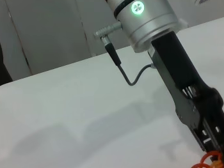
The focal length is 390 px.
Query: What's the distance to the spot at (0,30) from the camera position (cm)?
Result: 209.9 centimetres
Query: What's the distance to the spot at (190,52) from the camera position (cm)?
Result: 75.8 centimetres
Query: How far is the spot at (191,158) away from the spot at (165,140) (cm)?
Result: 5.0 centimetres
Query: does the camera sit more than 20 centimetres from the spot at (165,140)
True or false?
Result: true
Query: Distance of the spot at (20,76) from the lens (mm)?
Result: 2269 millimetres
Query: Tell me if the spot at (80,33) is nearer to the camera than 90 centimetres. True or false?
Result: false
